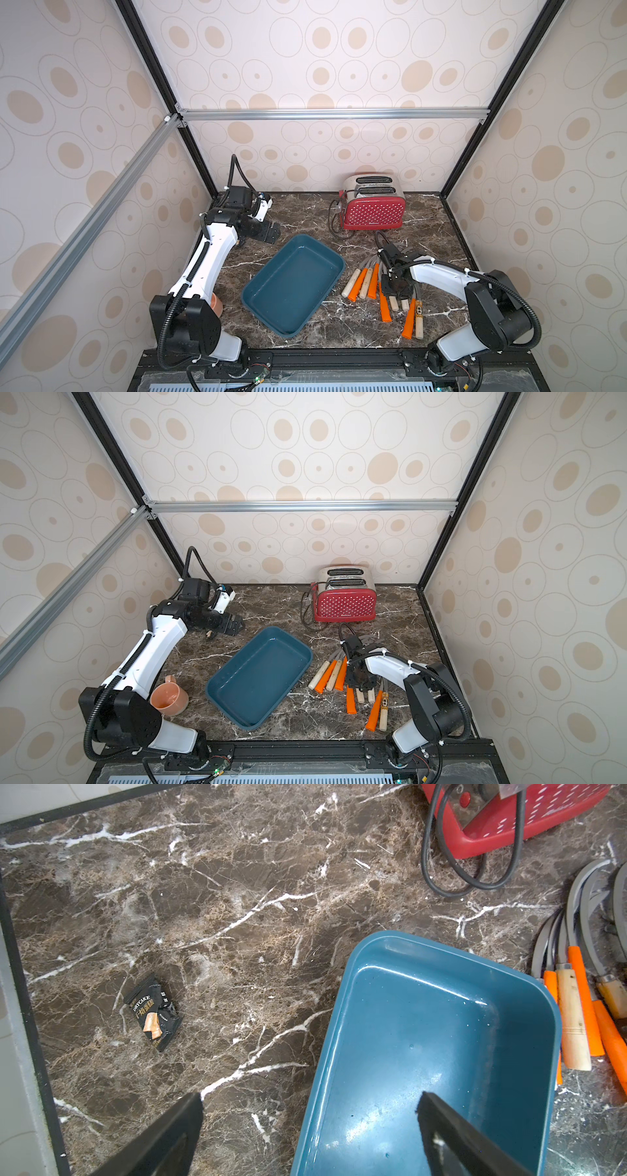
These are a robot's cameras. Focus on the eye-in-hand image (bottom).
Looking through the camera, the small black snack packet at 154,1015 is about 26 cm away.
The longest side of the small black snack packet at 154,1015 is approximately 8 cm.
